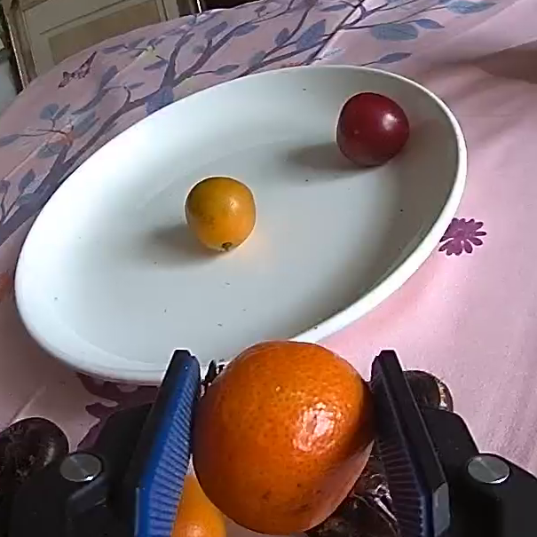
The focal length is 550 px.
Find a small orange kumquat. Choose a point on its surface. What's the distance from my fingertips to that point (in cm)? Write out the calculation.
Where the fingertips would meet: at (291, 378), depth ≈ 12.9 cm
Small orange kumquat: at (219, 211), depth ≈ 27.5 cm
Forward = object depth − fingertip depth = 27.5 − 12.9 = 14.6 cm
Right of the fingertips ≈ -3.5 cm
Down from the fingertips ≈ -4.5 cm
Straight-line distance = √(forward² + right² + down²) = √(14.6² + (-3.5)² + (-4.5)²) = 15.7 cm
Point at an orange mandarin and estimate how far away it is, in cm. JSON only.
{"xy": [284, 436], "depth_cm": 10.0}
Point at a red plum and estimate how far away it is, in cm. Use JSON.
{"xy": [373, 130], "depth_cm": 28.9}
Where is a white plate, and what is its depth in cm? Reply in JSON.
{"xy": [124, 298], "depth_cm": 28.5}
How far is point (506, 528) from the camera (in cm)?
6.3
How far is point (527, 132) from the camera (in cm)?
29.8
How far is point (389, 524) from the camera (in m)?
0.144
